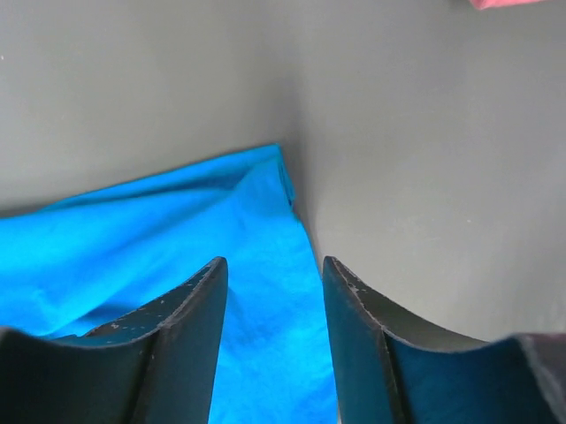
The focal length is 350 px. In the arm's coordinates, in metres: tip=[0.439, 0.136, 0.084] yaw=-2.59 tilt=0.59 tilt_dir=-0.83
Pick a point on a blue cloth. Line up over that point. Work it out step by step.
Blue cloth: pixel (85, 260)
Where the gripper would land: (288, 219)
Offset right in the image ≈ -0.130 m
Offset up in the image ≈ -0.032 m
Image right, in the arm's axes = (cos(yaw), sin(yaw)) = (cos(-2.59), sin(-2.59)) = (-0.852, -0.524)
Image up, in the arm's axes = (-sin(yaw), cos(yaw)) = (0.524, -0.852)
Move = offset right * image right + offset up * image up = -0.130 * (-0.852, -0.524) + (-0.032) * (0.524, -0.852) = (0.094, 0.095) m
Target = tip + move = (0.439, 0.136) + (0.094, 0.095) = (0.533, 0.231) m
Length of the move = sqrt(0.094^2 + 0.095^2) = 0.134 m
Lined up to begin with (within 0.02 m)? 0.134 >= 0.02, so no
